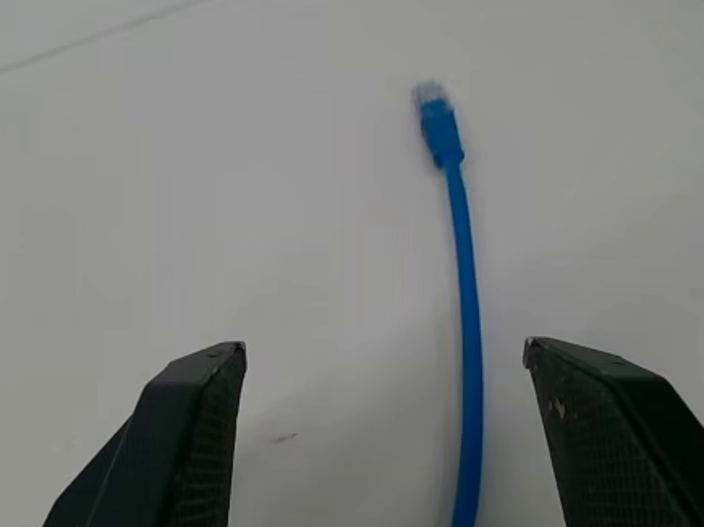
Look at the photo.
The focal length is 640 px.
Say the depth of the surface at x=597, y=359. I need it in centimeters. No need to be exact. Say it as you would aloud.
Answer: Nine centimetres.
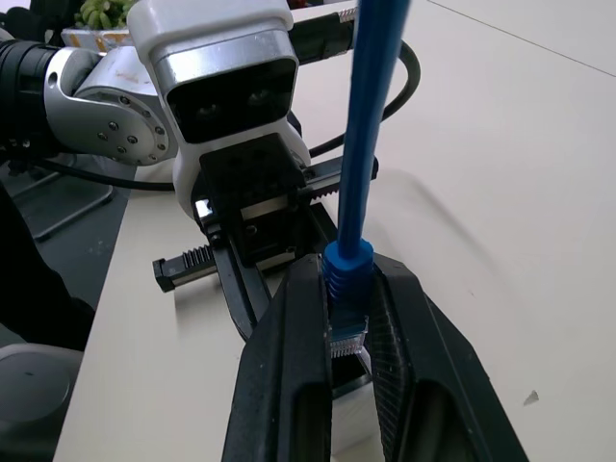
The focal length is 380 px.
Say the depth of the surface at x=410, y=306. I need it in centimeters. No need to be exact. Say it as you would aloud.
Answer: Seven centimetres.
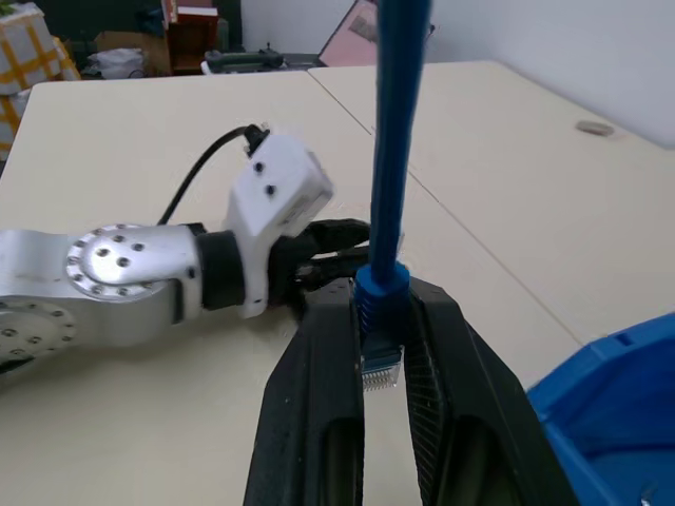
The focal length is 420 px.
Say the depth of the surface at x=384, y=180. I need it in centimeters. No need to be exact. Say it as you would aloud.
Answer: Seven centimetres.
